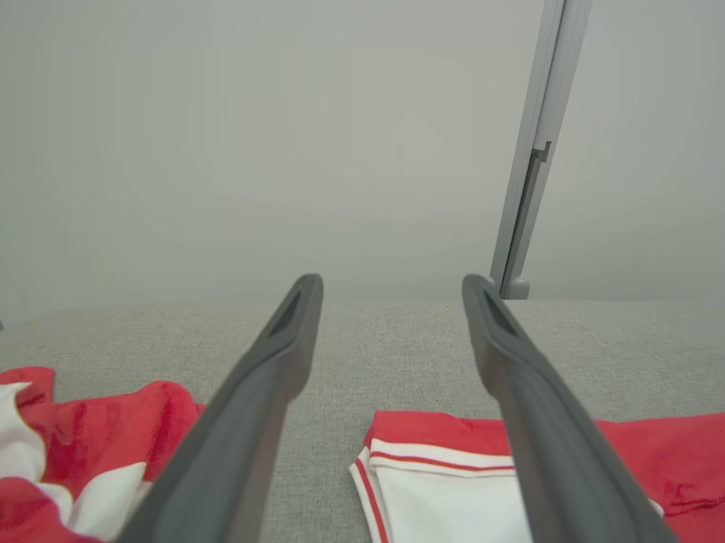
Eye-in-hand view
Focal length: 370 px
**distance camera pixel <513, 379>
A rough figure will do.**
7 centimeters.

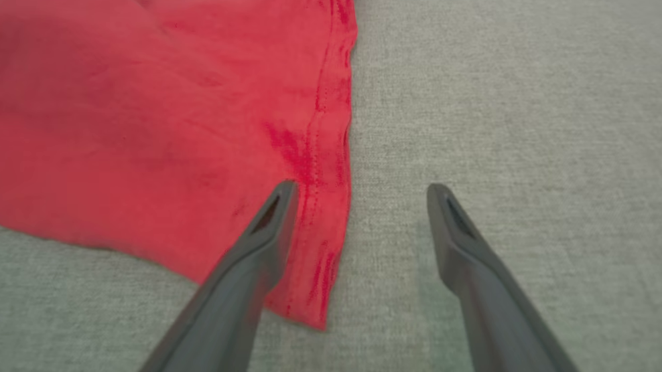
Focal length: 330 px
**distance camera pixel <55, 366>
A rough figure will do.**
11 centimeters.

